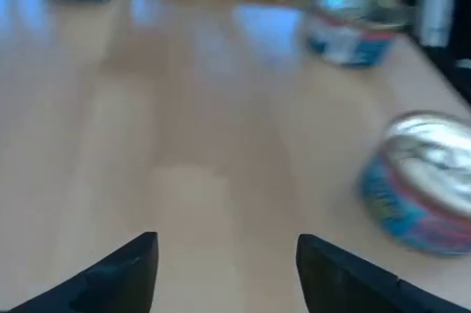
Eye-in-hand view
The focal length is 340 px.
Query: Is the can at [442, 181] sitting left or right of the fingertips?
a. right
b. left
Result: a.
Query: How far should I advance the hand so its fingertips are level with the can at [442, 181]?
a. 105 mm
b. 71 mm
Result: b.
